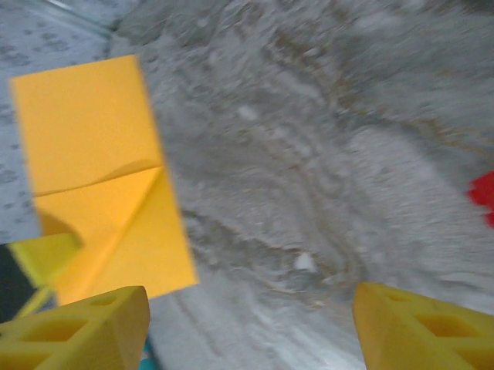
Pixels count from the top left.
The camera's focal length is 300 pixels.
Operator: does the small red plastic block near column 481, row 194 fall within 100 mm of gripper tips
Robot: nope
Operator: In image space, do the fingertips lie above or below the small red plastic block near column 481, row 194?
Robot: below
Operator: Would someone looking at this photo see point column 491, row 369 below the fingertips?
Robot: yep
